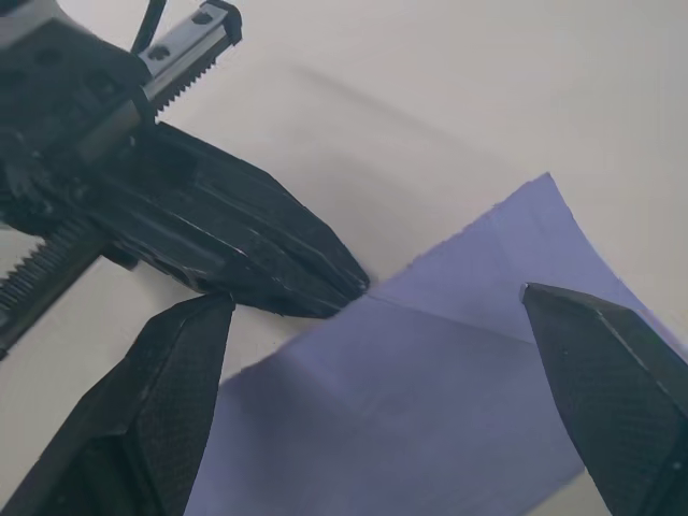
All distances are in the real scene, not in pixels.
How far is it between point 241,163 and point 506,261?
7.3 cm

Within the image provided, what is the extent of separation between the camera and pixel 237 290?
0.312 ft

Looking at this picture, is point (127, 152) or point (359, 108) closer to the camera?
point (127, 152)

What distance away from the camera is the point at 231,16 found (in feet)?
0.390

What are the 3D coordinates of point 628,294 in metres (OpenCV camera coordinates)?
(0.072, 0.010, 0.105)

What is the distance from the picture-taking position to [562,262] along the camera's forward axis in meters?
0.109

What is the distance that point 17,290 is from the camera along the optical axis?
0.331ft

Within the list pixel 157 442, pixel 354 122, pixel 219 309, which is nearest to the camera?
pixel 157 442

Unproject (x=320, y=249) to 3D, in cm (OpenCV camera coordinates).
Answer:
(-0.5, -0.1, 9.6)

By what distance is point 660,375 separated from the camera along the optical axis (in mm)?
60

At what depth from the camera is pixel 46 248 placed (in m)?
0.105

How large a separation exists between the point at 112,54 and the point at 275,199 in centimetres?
5.1

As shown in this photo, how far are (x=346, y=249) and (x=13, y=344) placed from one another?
8.5 cm

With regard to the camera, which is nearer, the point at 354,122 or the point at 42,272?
the point at 42,272

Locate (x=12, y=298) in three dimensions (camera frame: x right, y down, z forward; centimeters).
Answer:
(-8.0, 1.1, 10.0)

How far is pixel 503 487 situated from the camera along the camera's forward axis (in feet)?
0.298

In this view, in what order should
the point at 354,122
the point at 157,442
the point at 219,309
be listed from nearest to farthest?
the point at 157,442
the point at 219,309
the point at 354,122

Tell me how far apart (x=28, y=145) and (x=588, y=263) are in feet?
0.441

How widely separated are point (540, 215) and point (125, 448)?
0.112 metres

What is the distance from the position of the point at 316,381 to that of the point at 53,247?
0.075m

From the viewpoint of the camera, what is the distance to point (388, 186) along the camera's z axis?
0.504 ft

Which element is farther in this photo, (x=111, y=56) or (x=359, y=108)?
(x=359, y=108)

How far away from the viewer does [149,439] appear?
0.059 metres
